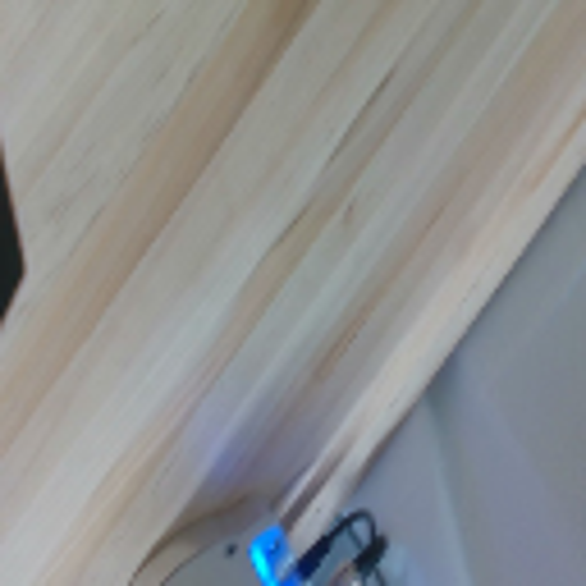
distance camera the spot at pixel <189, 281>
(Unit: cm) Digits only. 35.5
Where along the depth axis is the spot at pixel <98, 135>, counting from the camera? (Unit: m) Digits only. 0.281
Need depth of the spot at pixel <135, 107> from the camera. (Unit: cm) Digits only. 28.5
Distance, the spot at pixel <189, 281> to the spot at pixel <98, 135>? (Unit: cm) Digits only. 9.6
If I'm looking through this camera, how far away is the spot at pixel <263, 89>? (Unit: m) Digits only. 0.321
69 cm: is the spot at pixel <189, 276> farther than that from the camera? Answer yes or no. no
